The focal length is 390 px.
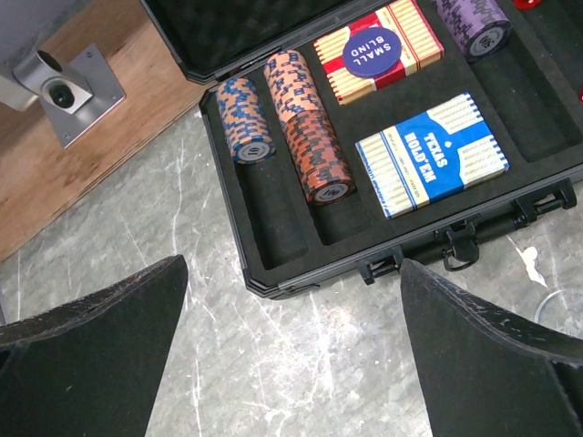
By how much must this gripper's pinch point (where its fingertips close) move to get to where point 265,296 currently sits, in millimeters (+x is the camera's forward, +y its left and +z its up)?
(160, 20, -43)

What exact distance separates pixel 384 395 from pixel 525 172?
0.209 metres

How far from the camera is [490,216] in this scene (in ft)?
0.937

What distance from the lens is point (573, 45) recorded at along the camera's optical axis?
29.7 centimetres

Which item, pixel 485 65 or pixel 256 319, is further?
pixel 256 319

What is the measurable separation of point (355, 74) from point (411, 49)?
48mm

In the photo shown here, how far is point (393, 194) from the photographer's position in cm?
28.3

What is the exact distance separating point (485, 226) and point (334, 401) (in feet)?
0.639

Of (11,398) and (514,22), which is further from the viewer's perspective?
(514,22)

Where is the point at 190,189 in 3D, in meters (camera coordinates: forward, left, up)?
(0.427, 0.107, 0.031)

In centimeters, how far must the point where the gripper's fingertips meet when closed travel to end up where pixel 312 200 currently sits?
16.8

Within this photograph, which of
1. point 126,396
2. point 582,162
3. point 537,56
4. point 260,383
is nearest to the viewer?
point 126,396

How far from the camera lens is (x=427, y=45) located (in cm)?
30.4

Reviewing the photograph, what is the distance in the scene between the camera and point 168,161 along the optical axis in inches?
17.46

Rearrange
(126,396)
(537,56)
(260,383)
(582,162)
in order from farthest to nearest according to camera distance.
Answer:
(260,383) → (537,56) → (582,162) → (126,396)

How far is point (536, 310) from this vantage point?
30.1 cm

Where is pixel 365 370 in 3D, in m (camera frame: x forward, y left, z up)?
(0.335, -0.064, -0.132)

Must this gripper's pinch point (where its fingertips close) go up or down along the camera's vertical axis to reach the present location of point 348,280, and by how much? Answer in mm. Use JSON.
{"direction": "down", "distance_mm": 38}

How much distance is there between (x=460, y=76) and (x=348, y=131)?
0.311 feet

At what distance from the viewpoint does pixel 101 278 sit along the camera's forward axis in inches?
17.40

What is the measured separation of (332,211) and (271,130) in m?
0.089

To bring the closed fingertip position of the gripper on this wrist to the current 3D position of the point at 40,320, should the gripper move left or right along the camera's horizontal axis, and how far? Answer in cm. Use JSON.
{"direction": "left", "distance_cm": 5.6}

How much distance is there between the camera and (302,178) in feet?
1.018

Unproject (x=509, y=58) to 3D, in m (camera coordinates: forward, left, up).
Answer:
(0.307, -0.175, 0.128)

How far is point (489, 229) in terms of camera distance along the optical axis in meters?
0.298

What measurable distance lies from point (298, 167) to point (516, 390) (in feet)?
0.855

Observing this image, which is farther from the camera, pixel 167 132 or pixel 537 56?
pixel 167 132
